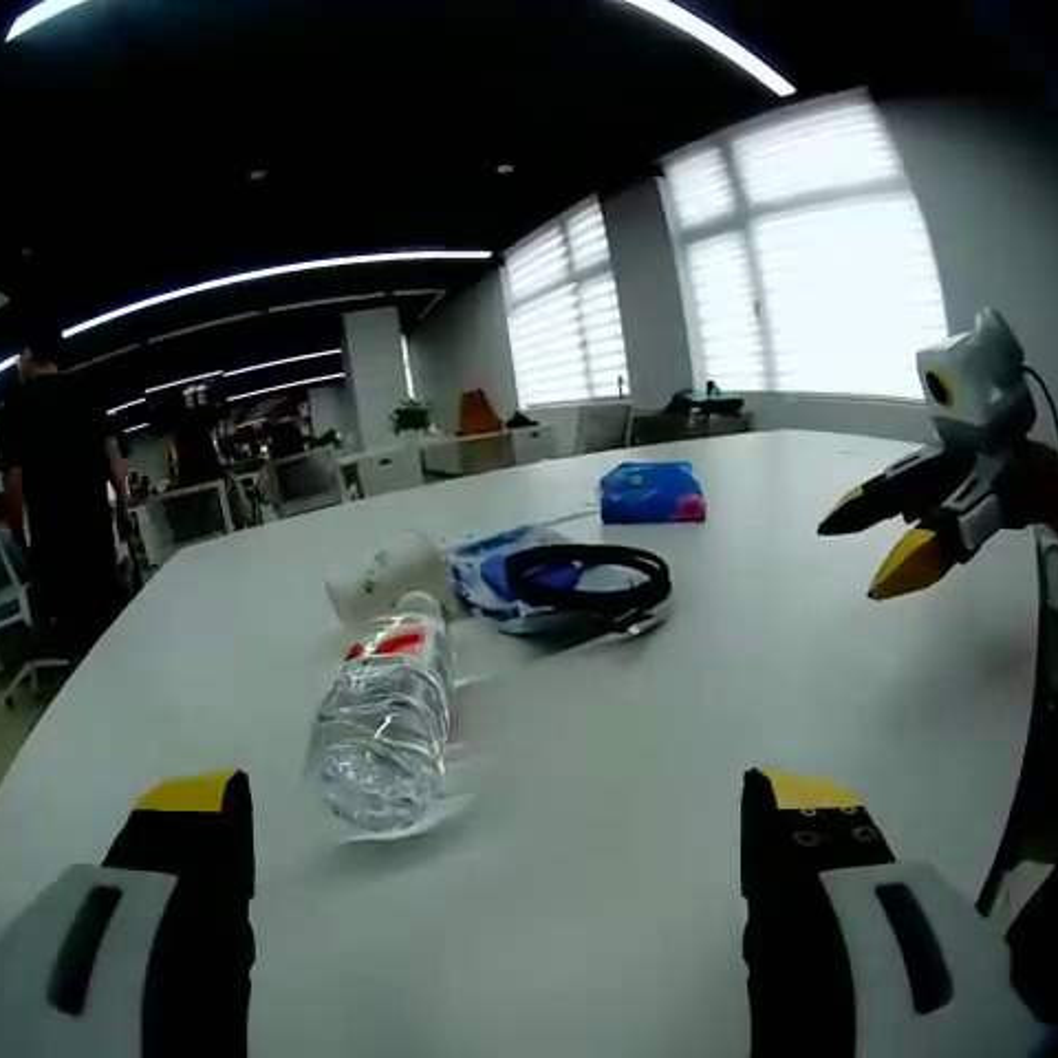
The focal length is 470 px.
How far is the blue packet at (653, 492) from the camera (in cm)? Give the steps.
True size: about 13.7 cm
Opposite edges: (598, 492), (702, 492)
Apparent size = 702 - 598 = 104 px
Depth = focal length * true size / apparent size = 470 * 13.7 / 104 = 61.9 cm
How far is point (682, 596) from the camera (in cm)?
36.3
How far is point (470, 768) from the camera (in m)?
0.210
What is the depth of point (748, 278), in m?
2.064
